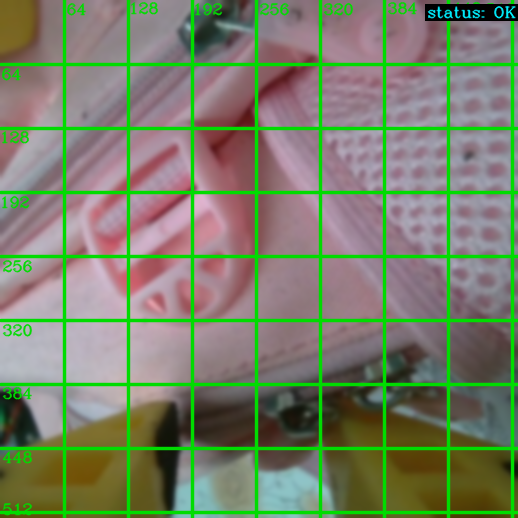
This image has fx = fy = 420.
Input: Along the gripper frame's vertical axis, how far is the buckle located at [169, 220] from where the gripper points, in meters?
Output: 0.044 up
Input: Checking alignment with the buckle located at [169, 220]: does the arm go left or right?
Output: left
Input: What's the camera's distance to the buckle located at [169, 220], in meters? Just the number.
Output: 0.081
